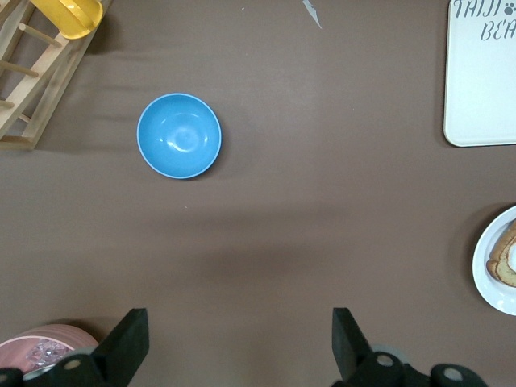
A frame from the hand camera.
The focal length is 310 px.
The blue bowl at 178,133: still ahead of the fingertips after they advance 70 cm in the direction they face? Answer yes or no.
no
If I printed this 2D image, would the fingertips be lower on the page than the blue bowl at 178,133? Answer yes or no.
yes
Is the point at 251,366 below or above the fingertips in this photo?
below
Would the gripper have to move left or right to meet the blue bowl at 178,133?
left
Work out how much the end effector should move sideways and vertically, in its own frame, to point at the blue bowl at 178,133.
13.0 cm left / 13.8 cm up
